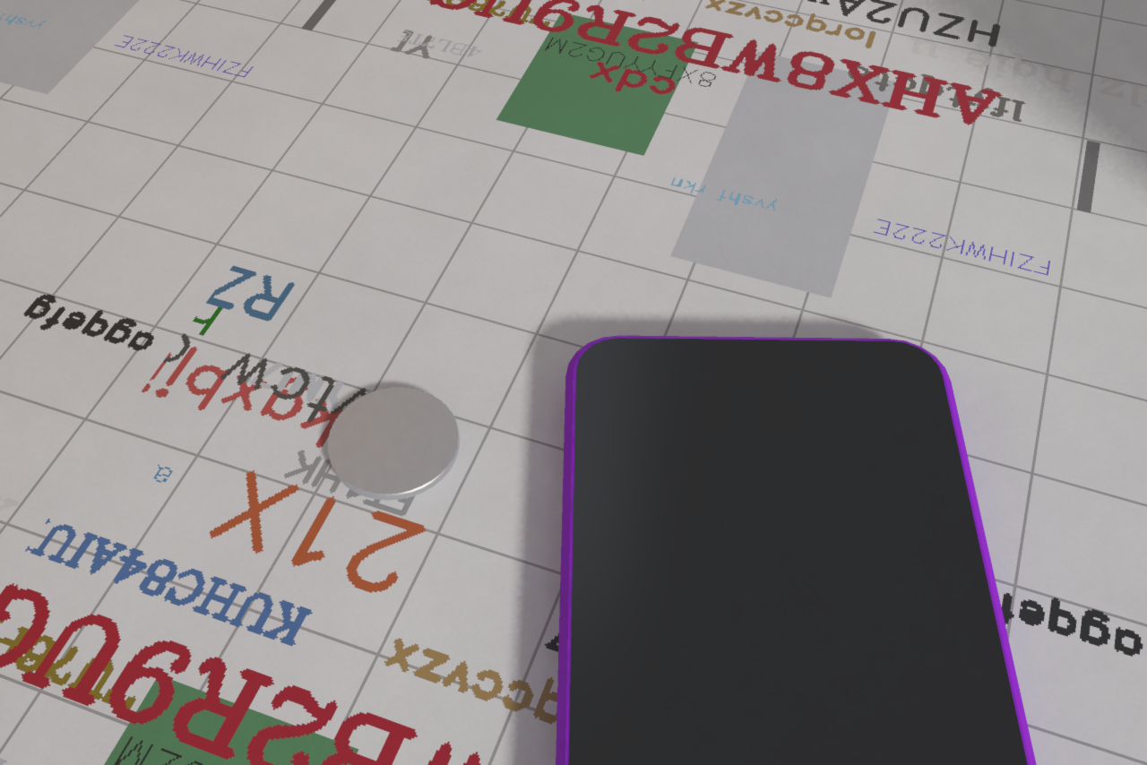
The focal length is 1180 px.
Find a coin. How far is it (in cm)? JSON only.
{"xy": [393, 443], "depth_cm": 22.0}
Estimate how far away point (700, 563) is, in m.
0.20
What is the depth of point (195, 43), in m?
0.30
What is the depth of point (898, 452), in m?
0.21
